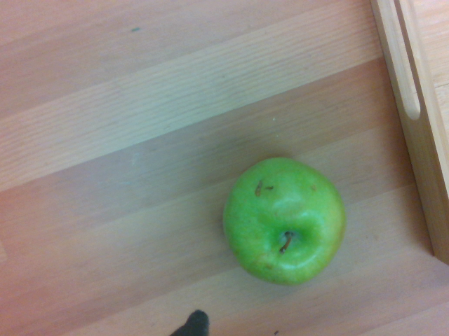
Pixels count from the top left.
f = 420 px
Q: How broad is the apple? Measure in cm. No need to be exact. Answer in a sentence.
A: The breadth of the apple is about 6 cm.
